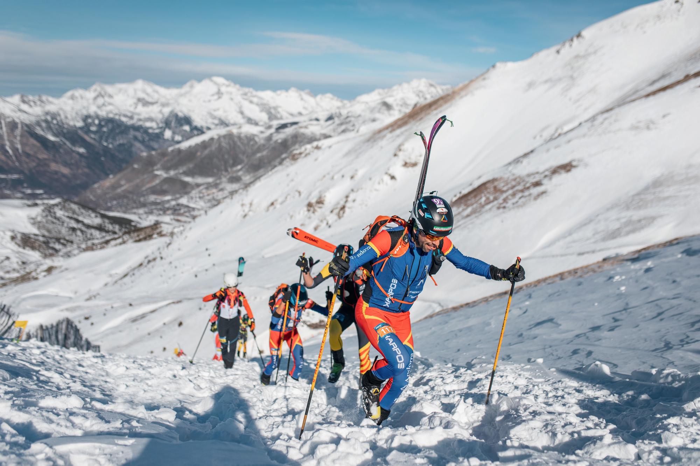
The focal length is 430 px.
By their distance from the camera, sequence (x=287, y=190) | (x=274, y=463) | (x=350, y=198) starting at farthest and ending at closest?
1. (x=287, y=190)
2. (x=350, y=198)
3. (x=274, y=463)

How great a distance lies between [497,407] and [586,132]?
25448 millimetres

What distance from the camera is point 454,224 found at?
25.8 meters

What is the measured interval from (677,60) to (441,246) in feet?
135

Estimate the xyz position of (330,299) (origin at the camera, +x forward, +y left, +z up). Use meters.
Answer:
(9.62, 0.44, -1.48)

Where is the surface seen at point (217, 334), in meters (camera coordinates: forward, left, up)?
(12.64, 3.90, -2.99)

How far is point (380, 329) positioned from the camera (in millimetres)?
6109

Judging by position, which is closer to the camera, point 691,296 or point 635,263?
point 691,296

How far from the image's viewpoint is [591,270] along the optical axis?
13.4 meters

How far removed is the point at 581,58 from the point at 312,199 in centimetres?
3224

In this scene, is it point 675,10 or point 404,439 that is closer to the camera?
point 404,439

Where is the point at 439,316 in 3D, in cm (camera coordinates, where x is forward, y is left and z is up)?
(1511, -317, -294)

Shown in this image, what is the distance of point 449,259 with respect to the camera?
6.49m

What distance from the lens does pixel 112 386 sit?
7293 mm

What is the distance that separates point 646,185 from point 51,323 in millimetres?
37881

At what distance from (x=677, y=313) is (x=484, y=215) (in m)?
15.4

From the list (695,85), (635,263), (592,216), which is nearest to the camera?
(635,263)

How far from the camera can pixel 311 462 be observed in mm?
4590

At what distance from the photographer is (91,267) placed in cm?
7206

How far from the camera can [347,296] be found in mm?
8766

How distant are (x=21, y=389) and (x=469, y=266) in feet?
20.7

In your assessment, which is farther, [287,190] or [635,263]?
[287,190]

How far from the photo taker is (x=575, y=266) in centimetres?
1541
